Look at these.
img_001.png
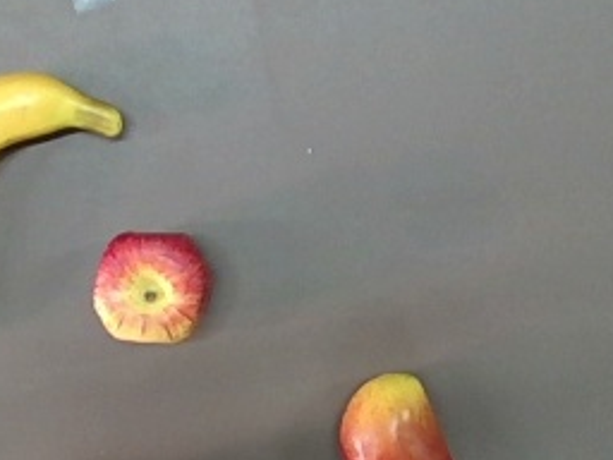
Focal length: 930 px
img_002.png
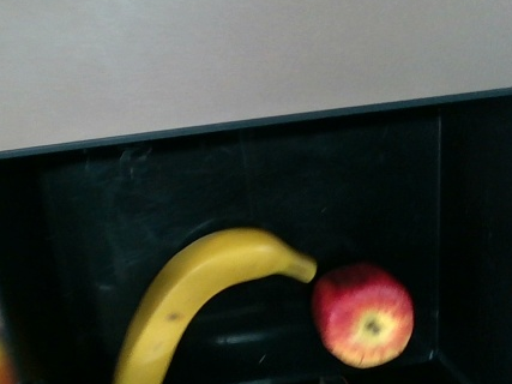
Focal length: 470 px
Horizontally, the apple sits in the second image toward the right.
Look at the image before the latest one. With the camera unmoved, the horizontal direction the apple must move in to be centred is right.
